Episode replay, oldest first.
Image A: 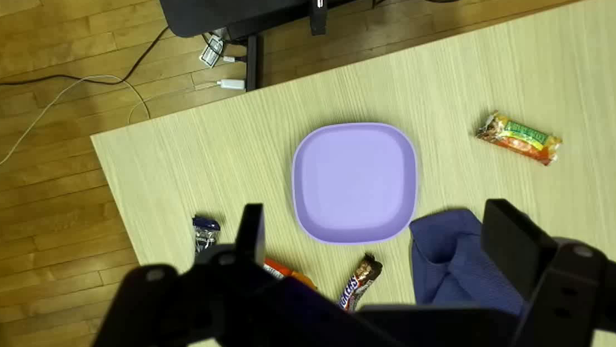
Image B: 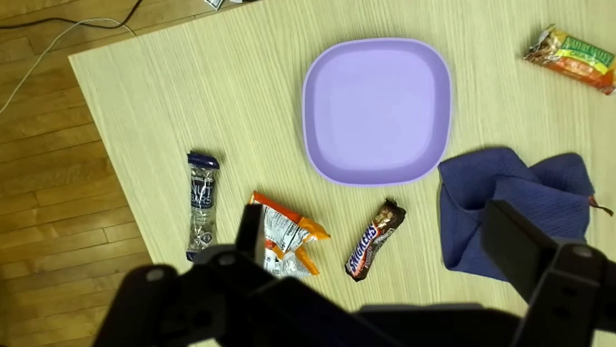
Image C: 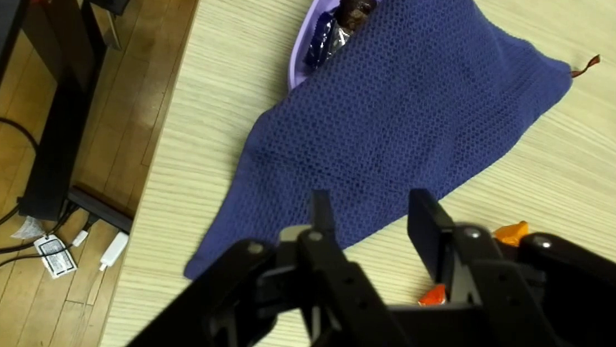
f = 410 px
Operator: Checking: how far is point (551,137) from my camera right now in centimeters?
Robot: 44.9cm
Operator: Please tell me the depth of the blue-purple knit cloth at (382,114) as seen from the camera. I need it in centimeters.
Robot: 30.2cm
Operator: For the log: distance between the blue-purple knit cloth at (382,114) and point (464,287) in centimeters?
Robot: 20.5cm
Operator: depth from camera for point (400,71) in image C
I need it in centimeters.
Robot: 30.1cm
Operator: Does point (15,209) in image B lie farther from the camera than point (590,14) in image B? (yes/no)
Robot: Yes
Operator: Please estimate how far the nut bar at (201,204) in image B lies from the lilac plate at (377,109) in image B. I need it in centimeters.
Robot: 26.8cm
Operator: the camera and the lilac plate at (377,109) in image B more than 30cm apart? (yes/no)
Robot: Yes
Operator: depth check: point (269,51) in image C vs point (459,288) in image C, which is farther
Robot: Point (269,51) in image C
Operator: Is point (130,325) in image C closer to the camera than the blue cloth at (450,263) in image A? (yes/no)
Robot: Yes
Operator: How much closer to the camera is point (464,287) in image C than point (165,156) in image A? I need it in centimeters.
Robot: 50.1cm
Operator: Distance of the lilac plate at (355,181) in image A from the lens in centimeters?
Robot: 62.8cm
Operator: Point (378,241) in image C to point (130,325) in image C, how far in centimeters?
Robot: 20.3cm
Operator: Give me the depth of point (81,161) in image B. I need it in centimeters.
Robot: 130.3cm
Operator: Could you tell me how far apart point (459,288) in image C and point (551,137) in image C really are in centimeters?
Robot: 40.1cm
